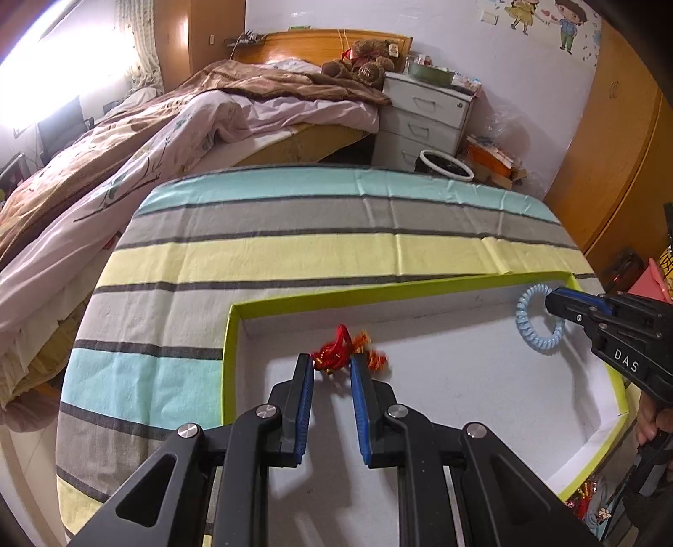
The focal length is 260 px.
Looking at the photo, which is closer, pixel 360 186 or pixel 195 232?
pixel 195 232

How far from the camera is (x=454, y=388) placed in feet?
0.44

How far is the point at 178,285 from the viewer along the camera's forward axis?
163 millimetres

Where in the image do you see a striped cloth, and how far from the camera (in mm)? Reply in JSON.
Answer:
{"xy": [315, 218], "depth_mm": 216}

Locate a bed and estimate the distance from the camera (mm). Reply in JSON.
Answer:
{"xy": [189, 113], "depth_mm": 403}

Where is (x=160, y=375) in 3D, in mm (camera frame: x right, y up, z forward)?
(-103, -48, 123)

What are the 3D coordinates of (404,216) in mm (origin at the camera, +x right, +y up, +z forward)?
(67, 73, 229)

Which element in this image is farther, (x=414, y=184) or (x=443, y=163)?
(x=443, y=163)

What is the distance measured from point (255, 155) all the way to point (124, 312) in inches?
24.36

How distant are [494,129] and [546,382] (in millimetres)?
1490

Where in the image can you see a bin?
(446,166)

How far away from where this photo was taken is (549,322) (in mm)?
165

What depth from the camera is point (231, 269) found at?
6.98 inches

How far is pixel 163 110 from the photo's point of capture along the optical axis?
2.564 ft

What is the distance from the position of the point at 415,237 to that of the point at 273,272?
12.3 centimetres

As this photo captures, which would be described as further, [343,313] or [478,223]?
[478,223]

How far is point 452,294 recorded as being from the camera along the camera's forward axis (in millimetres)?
155

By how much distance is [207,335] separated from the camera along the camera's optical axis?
0.472 ft

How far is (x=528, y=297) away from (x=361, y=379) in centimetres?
16.3

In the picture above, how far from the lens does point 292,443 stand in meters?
0.07
